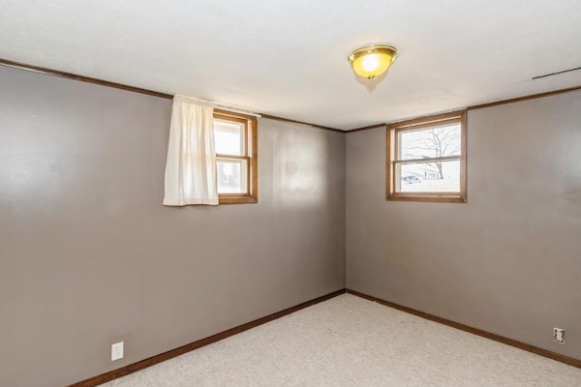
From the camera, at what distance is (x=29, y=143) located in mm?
2113

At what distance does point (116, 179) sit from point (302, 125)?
91.9 inches

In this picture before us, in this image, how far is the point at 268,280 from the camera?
11.9 ft

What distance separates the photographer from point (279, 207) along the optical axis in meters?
3.76

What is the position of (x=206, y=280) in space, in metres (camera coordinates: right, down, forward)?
(-0.84, 0.86, 3.07)

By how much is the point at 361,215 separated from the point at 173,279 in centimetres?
264

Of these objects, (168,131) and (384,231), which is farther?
(384,231)

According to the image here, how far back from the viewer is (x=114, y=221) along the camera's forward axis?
97.7 inches

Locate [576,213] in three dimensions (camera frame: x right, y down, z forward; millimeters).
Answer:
(2460, 171, 2702)

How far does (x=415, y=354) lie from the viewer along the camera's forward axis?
9.44 feet

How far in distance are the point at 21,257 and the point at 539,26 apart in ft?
11.4

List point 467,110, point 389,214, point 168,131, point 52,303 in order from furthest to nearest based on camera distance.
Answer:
point 389,214, point 467,110, point 168,131, point 52,303

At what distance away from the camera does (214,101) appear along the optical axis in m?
3.01

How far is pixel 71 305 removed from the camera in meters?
2.29

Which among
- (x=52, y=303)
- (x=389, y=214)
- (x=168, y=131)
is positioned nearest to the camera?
(x=52, y=303)

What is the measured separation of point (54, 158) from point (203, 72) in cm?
125

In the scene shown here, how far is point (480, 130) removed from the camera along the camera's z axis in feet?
10.7

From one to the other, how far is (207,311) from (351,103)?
253 centimetres

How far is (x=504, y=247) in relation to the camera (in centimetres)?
311

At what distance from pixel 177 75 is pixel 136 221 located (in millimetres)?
1238

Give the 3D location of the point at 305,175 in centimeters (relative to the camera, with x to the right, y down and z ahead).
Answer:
(19, -24, 409)

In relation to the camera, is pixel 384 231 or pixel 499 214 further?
pixel 384 231
